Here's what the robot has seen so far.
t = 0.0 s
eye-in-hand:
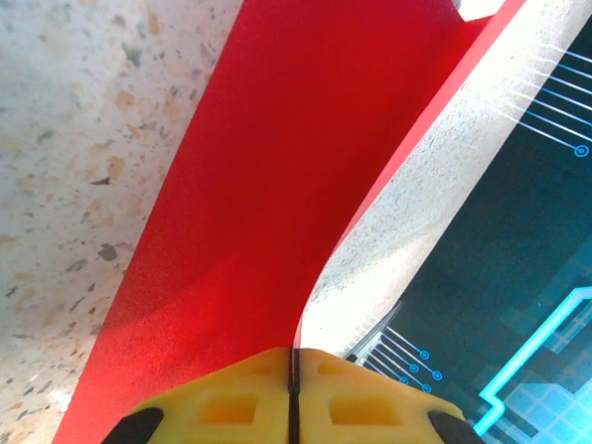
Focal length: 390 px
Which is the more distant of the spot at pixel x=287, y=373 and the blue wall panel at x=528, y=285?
The blue wall panel at x=528, y=285.

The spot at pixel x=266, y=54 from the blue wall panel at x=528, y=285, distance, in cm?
67.5 cm.

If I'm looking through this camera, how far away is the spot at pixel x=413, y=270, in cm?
56.0 cm.

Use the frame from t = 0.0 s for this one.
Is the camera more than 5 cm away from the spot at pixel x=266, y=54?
Yes.

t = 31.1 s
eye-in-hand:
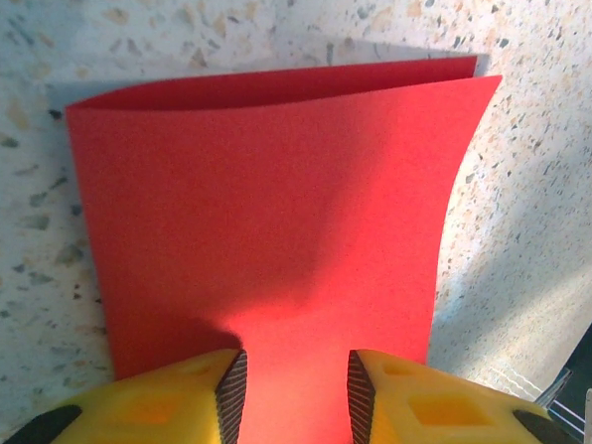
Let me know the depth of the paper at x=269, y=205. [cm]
7.4 cm.

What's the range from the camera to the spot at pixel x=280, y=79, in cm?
6.5 cm.

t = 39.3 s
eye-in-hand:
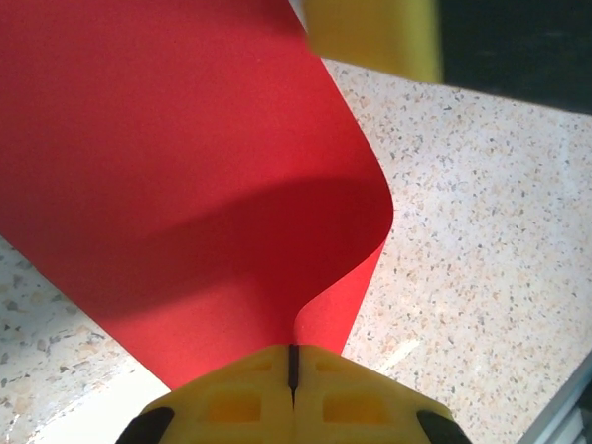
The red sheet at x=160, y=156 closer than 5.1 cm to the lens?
No.

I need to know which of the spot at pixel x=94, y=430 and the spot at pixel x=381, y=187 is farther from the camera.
The spot at pixel x=381, y=187.

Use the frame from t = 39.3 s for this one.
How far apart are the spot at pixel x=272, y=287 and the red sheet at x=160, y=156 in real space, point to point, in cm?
5.9 cm.

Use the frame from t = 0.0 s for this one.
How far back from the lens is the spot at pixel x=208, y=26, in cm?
6.1 cm.

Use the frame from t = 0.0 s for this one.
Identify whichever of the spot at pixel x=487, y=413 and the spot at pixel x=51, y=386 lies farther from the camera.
The spot at pixel x=487, y=413.

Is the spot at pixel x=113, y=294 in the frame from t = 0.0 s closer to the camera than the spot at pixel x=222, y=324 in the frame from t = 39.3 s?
Yes.

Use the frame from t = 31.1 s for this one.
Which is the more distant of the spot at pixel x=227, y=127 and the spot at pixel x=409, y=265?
The spot at pixel x=409, y=265.

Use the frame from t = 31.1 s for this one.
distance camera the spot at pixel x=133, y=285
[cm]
6.4 cm.

